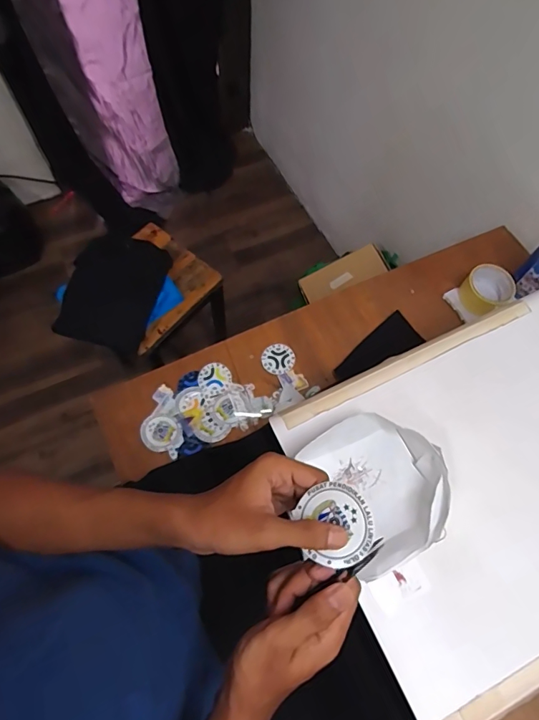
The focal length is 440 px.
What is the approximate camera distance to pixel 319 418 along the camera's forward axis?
58.7 cm

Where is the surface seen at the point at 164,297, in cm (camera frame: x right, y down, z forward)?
(-26.3, -15.7, 112.5)

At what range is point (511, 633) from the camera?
0.492 metres

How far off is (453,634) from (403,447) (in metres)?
0.212

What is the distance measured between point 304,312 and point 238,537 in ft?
1.775

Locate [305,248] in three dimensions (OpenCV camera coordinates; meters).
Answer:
(0.156, -0.486, 1.926)

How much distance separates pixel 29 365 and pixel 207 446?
119.3 cm

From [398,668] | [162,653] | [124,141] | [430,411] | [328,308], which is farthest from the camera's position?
[124,141]

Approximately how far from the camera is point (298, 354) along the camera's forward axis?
31.40 inches

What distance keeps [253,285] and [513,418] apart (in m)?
1.335

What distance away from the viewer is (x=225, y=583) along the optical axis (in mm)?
542

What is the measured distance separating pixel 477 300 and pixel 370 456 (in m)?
0.453

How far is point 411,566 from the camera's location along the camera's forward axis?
518 mm

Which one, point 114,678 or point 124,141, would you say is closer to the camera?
point 114,678

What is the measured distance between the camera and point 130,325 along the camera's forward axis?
3.614 ft

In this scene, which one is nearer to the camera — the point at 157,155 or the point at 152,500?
the point at 152,500

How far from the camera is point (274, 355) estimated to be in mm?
800

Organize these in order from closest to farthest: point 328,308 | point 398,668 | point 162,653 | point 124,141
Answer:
point 162,653 < point 398,668 < point 328,308 < point 124,141

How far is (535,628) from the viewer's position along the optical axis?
492 mm

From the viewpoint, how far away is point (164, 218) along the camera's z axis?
1.947 meters

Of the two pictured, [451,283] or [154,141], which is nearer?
[451,283]

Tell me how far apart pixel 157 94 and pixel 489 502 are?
1.869 m

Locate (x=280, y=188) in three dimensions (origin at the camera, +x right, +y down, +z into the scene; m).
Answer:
(0.055, -0.807, 2.083)
